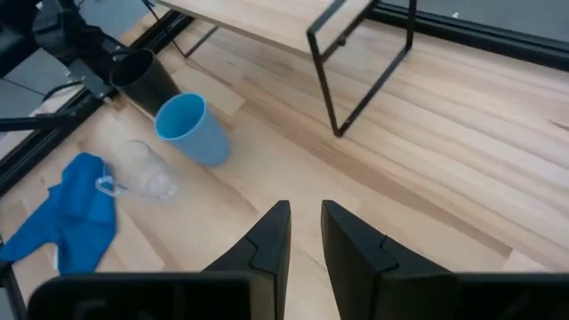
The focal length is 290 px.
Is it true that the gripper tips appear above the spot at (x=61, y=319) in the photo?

Yes

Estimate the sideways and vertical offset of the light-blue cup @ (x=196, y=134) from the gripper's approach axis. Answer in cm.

Left by 12.5 centimetres and down by 4.4 centimetres

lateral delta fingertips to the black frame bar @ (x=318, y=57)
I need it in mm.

Right by 26 millimetres

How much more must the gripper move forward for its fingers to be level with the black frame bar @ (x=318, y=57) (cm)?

22.8 centimetres

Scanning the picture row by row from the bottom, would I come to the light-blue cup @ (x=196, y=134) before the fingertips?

No

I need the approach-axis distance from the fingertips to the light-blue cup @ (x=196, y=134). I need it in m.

0.273 metres

